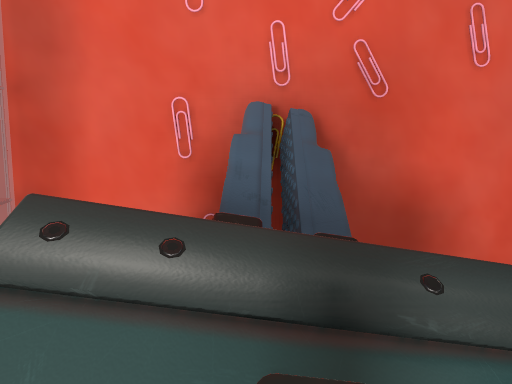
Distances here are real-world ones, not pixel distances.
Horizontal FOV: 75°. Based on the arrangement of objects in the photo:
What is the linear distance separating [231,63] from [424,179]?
0.355 ft

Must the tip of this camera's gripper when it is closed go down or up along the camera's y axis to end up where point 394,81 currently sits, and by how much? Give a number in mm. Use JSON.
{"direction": "up", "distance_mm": 21}

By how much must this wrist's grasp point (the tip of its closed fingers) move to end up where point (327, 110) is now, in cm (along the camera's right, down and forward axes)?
(2.4, -0.8, 0.5)

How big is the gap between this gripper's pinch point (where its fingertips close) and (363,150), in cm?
4.5

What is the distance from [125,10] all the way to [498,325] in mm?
165

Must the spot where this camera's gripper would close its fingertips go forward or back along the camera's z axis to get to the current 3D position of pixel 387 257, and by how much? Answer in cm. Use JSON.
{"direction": "back", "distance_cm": 8.1}

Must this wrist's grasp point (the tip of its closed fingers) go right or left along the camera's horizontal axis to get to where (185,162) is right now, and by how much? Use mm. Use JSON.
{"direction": "left", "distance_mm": 42}

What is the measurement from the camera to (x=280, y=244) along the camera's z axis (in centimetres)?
6.6

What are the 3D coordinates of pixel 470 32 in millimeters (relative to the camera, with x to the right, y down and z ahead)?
(97, -72, 151)

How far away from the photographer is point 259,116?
0.428 ft

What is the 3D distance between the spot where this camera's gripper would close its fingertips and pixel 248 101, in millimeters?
17

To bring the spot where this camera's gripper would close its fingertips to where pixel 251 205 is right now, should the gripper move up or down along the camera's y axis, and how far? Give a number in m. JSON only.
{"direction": "down", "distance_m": 0.034}

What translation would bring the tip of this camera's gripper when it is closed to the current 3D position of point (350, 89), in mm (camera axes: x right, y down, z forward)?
(35, -17, 4)

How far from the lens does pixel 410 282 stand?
6.4 centimetres

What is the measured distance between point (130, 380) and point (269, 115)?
10.9 centimetres

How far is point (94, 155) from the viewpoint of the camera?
0.503 feet

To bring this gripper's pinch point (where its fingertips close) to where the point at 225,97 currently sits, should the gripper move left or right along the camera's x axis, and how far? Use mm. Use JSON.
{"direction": "left", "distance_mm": 23}

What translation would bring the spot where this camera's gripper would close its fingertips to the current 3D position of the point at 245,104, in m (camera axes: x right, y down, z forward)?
(-0.014, -0.010, 0.003)

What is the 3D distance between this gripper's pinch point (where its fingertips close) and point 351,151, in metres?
0.04

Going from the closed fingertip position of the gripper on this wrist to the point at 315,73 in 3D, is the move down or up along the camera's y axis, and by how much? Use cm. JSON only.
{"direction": "up", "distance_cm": 2.4}
